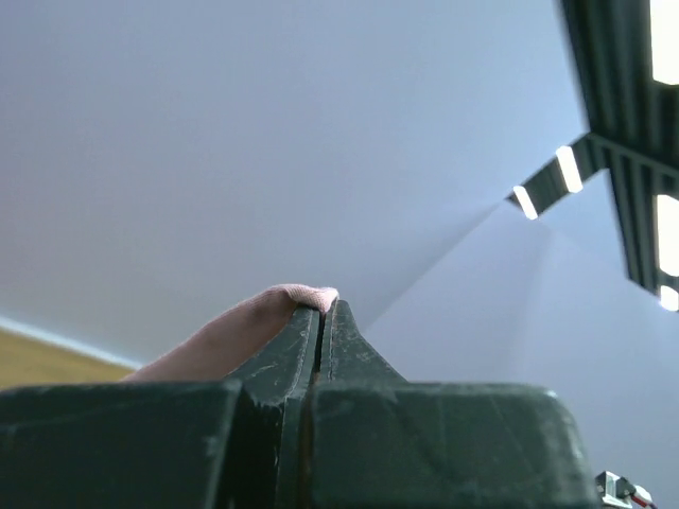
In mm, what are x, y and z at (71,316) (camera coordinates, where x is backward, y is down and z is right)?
(-838, 114, -552)

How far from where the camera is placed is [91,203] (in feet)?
2.365

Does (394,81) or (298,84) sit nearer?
(298,84)

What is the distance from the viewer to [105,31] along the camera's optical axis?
0.578 m

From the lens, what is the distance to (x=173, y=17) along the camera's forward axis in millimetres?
595

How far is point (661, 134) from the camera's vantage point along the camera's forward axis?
5.774 ft

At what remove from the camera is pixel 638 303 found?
3.080 ft

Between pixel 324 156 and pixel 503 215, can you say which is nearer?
pixel 324 156

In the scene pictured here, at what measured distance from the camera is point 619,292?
3.168ft

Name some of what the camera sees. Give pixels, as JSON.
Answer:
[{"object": "cloth", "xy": [228, 334]}]

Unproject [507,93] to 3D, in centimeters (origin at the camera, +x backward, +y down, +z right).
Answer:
(-91.3, -36.9, 36.6)

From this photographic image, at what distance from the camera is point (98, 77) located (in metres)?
0.610

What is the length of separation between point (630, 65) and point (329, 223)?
1574 mm

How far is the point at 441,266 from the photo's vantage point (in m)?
1.201

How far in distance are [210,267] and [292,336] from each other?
0.836 m

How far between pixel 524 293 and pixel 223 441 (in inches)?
44.61

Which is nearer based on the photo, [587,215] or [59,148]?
[59,148]

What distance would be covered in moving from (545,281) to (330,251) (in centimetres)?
55.3
